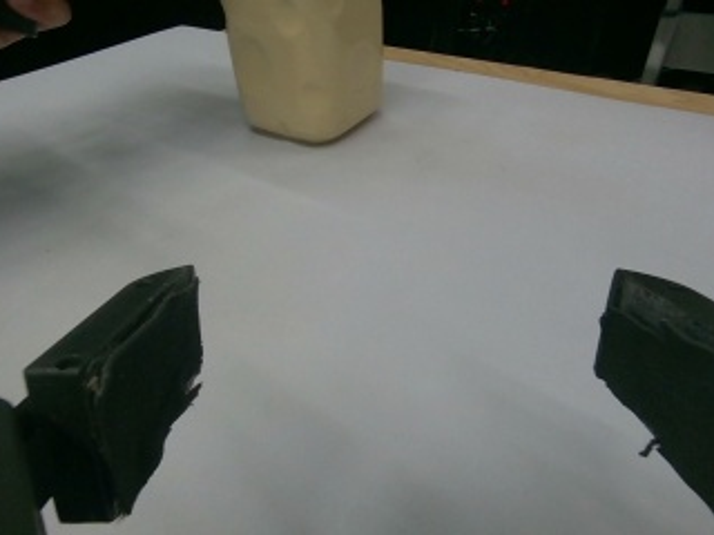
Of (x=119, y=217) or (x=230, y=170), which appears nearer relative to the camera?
(x=119, y=217)

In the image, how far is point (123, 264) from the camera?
0.241 metres

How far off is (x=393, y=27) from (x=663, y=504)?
5.333 ft

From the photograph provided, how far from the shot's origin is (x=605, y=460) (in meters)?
0.151

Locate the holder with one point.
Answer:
[309, 67]

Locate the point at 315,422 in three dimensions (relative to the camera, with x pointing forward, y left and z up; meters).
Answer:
(0.167, 0.014, -0.053)

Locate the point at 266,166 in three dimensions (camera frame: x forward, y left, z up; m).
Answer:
(0.312, 0.058, 0.065)

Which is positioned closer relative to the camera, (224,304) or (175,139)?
(224,304)

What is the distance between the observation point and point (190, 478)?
0.154 m

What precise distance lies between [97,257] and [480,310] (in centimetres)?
19.2

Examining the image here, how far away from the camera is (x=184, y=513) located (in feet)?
0.478

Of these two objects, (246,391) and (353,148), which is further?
(353,148)

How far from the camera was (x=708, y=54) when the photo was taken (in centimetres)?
135.1

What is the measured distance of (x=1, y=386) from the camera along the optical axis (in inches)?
7.33

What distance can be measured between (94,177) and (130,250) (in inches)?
3.92

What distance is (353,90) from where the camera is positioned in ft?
1.037

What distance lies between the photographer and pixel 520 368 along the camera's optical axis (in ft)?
0.586

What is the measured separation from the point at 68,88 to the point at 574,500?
0.527m
